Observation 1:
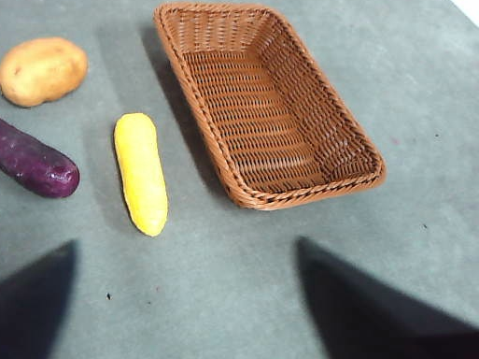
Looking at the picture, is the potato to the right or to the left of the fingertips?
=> Left
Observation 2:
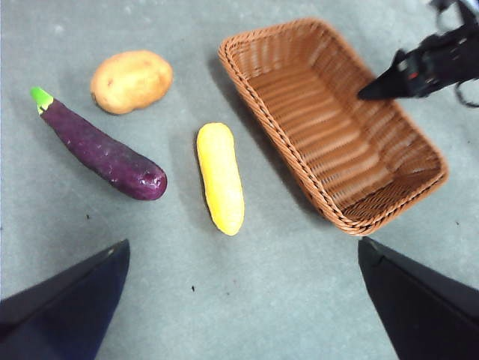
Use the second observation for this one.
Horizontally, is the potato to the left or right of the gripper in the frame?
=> Left
